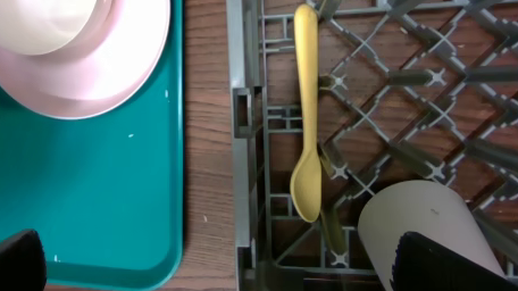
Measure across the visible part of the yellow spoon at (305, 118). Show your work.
Real size ≈ 14.7 cm
Edges: (305, 5), (305, 221)
Size in pixels = 221 − 5 = 216 px
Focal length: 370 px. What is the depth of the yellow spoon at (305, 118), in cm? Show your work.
Distance from the camera = focal length × real size ÷ size in pixels = 370 × 14.7 ÷ 216 = 25.2 cm
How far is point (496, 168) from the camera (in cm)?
26.5
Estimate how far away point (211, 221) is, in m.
0.33
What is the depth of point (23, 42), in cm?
32.3
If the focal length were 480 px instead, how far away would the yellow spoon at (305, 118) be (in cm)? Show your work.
Distance from the camera = focal length × real size ÷ size in pixels = 480 × 14.7 ÷ 216 = 32.7 cm
